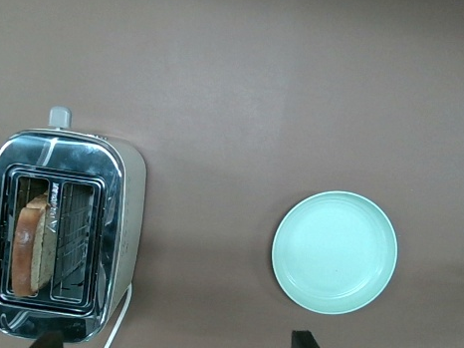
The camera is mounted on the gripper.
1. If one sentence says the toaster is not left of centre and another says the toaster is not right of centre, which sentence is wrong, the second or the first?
the first
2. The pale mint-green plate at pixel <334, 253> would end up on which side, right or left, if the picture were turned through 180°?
left
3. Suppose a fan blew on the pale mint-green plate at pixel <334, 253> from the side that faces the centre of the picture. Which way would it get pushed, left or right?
right
